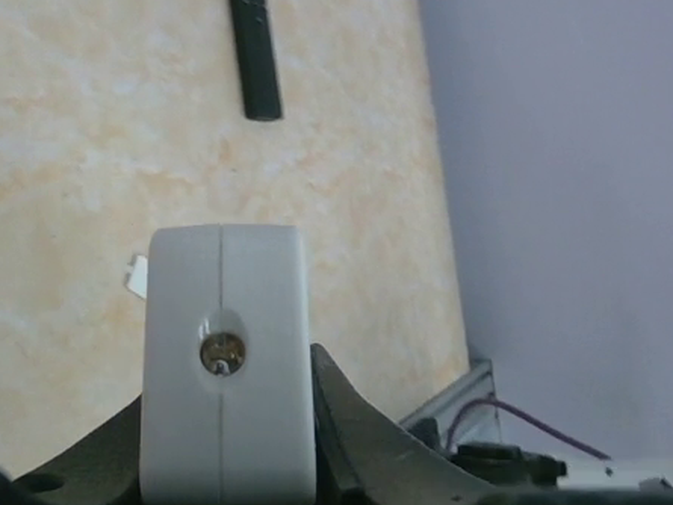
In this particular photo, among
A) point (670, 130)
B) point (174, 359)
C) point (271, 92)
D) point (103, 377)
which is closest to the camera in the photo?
point (174, 359)

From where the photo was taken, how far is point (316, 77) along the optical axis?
61.3 cm

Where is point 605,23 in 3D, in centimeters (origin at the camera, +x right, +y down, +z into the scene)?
(30.4, -26.2, 79.8)

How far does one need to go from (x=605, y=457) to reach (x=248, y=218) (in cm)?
59.0

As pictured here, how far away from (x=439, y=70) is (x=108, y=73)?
58.8cm

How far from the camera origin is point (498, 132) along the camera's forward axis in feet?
2.855

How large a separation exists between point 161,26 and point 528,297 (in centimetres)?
60.5

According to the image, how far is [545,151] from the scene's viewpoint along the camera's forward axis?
0.845 meters

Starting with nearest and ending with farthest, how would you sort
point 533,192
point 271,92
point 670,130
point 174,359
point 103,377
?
point 174,359 → point 103,377 → point 271,92 → point 670,130 → point 533,192

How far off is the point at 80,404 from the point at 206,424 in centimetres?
30.8

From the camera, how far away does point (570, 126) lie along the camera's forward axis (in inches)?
32.54

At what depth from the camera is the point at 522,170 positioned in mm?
860

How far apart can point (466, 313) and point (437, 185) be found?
7.58 inches

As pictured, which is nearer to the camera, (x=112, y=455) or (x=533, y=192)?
(x=112, y=455)

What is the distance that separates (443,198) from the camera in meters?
0.850

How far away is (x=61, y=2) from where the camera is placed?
14.57 inches

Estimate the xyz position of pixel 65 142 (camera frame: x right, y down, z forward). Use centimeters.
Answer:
(-15.6, -6.3, 36.2)

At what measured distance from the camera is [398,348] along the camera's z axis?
695mm

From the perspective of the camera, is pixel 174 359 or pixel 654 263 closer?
pixel 174 359

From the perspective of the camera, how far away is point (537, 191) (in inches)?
33.63

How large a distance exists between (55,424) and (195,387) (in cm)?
29.9

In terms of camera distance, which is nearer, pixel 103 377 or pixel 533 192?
pixel 103 377

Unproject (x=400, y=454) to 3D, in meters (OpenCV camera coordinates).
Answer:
(0.009, 0.029, 0.094)
